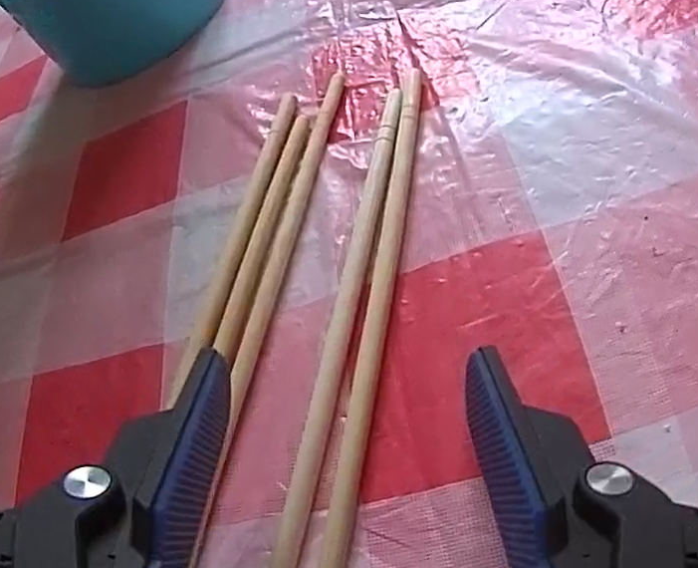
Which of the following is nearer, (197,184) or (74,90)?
(197,184)

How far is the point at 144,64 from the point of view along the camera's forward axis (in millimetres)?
262

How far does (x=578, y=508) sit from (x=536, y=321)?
6.3cm

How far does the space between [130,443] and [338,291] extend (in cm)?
7.6

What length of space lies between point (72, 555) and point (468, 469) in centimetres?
8.3

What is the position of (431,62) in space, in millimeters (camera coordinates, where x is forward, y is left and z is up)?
(197, -28, 75)

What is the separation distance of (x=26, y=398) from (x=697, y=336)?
0.20m

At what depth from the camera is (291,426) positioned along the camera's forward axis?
14.6cm

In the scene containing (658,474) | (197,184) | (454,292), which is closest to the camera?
(658,474)

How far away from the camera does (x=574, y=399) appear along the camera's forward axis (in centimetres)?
12.4

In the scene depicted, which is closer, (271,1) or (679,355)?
(679,355)

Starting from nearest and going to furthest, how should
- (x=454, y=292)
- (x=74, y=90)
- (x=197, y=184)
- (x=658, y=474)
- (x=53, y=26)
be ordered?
1. (x=658, y=474)
2. (x=454, y=292)
3. (x=197, y=184)
4. (x=53, y=26)
5. (x=74, y=90)

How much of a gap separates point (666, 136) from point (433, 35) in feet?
0.31

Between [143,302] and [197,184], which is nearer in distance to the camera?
[143,302]

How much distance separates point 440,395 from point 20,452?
0.433 feet

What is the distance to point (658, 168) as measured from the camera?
14.4 cm

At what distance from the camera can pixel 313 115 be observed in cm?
20.6

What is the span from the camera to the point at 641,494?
3.04 inches

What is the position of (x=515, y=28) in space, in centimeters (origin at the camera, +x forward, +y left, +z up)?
(19.2, -5.7, 8.6)

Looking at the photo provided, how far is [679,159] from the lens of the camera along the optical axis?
14.2 centimetres

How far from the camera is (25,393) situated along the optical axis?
183 mm

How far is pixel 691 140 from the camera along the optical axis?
144 mm

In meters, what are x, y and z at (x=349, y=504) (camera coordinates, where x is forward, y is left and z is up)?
(0.128, 0.000, -0.048)
